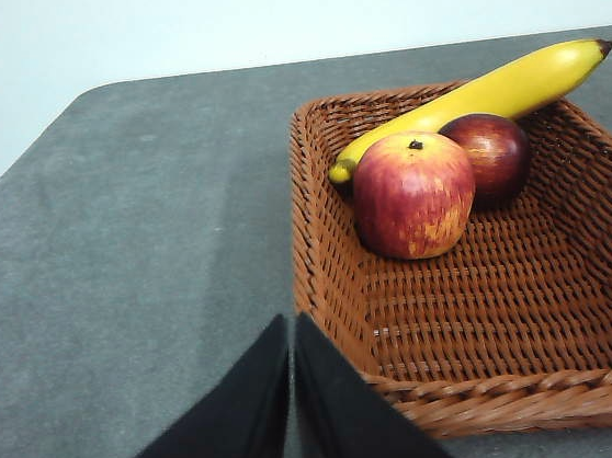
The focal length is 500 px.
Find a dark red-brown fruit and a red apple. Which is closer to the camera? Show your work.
Dark red-brown fruit: at (489, 152), depth ≈ 30.7 cm
Red apple: at (412, 193), depth ≈ 26.7 cm
Comparison: 26.7 < 30.7
Answer: red apple
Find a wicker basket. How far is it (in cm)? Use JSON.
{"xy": [461, 396], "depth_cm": 17.0}
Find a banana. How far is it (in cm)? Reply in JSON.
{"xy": [480, 94], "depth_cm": 35.0}
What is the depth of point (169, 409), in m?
0.243
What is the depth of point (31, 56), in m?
0.674
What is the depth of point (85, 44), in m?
0.670
